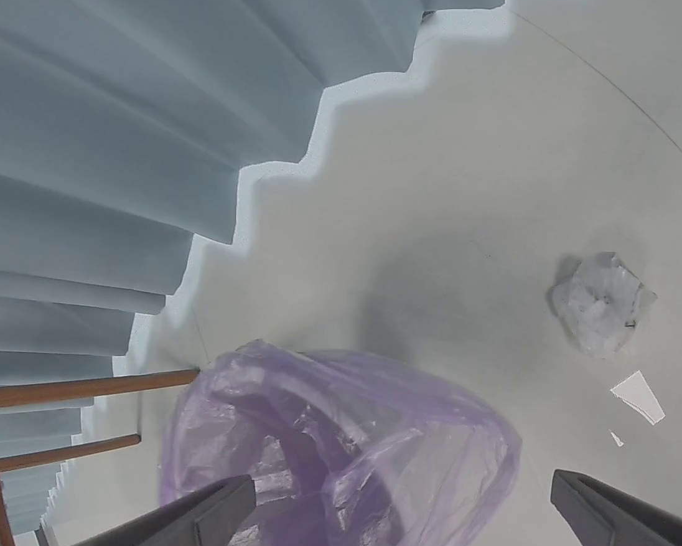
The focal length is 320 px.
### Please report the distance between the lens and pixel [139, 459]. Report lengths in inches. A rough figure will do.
28

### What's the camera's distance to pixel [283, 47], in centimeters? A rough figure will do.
41

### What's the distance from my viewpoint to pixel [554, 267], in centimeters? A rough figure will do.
32

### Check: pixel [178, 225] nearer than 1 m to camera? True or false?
True.

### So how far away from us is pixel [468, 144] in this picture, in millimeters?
399

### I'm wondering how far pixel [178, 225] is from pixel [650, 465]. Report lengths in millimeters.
710

